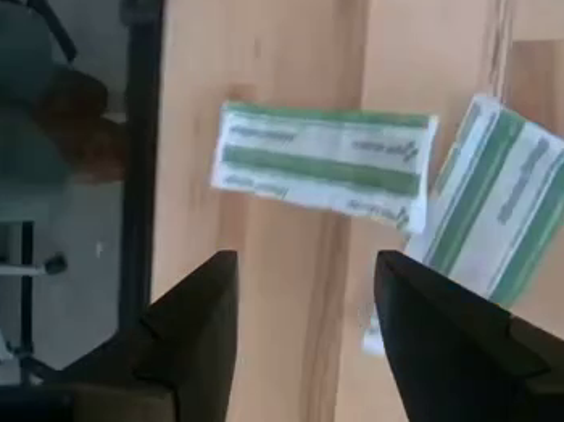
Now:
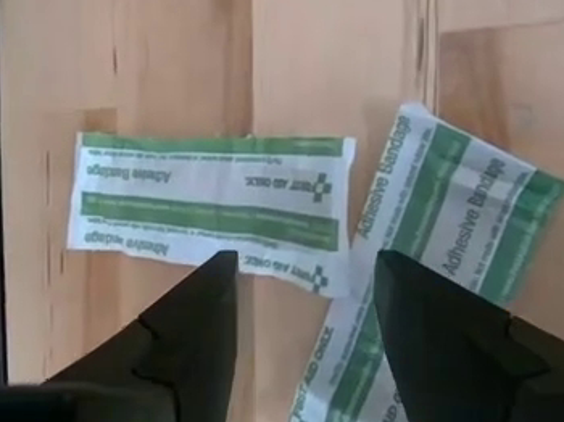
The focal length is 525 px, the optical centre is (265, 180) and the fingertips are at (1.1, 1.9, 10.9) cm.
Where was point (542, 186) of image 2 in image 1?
out of view
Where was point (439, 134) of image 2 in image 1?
[502, 118]
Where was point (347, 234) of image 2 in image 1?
[426, 188]
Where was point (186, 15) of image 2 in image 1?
[316, 17]
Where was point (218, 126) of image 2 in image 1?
[334, 101]
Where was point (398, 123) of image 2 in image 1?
[472, 107]
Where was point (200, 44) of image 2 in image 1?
[325, 40]
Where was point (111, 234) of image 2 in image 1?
[246, 178]
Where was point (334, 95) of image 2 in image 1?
[425, 83]
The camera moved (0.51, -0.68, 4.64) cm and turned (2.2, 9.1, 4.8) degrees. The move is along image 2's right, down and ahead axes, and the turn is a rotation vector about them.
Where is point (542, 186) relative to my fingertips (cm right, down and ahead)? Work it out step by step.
Match in image 1: out of view, so can't triangulate
Depth ≈ 10.3 cm
Right of the camera = (x - centre x) * depth / focal length = (542 - 265) * 10.3 / 525 = 5.4 cm
Down from the camera = (y - centre y) * depth / focal length = (186 - 180) * 10.3 / 525 = 0.1 cm
From the fingertips = (right, down, depth) - fingertips = (5.4, 0.1, 10.3) - (1.1, 1.9, 10.9) = (4.3, -1.8, -0.6) cm
Is that point where the fingertips would close? no
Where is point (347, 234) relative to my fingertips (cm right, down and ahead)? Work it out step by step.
Match in image 1: (426, 188)
Lens distortion: small
Without the rotation = (426, 188) rotated by (-2.2, -9.1, -4.8) degrees = (339, 198)
Parallax in y = 198 - 234 = -36 px
Pixels from centre = 198 - 180 = 18 px
Depth = (focal length * move down - pixels from centre * move ahead) / parallax = (525 * (-0.68) - 18 * 4.64) / (-36) = (-357 - 83.52) / (-36) = -440.52 / (-36) = 12.2 cm
Right of the camera = (x - centre x) * depth / focal length = (347 - 265) * 12.2 / 525 = 1.9 cm
Down from the camera = (y - centre y) * depth / focal length = (234 - 180) * 12.2 / 525 = 1.3 cm
From the fingertips = (right, down, depth) - fingertips = (1.9, 1.3, 12.2) - (1.1, 1.9, 10.9) = (0.8, -0.6, 1.3) cm
Is that point where the fingertips would close? maybe
